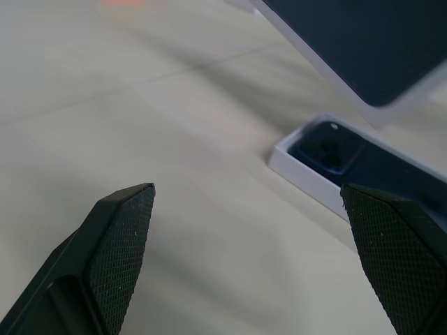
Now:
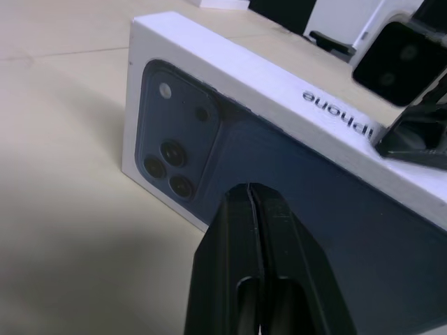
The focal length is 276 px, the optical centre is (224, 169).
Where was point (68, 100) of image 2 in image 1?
[169, 124]
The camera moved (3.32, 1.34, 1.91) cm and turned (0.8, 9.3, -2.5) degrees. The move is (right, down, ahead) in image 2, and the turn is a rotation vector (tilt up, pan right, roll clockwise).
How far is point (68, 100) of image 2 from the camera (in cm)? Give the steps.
Same point in image 1: (169, 124)
Lens distortion: small
Without the rotation = (169, 124) rotated by (-0.8, -9.3, 2.5) degrees = (123, 122)
Disparity in x = 123 - 68 = 55 px
Pixels from centre = 123 - 224 = -101 px
Depth = (focal length · move right - pixels from centre · move ahead) / disparity = (276 · 3.32 - (-101) · 1.91) / 55 = (916.32 - (-192.91)) / 55 = 1109.23 / 55 = 20.2 cm
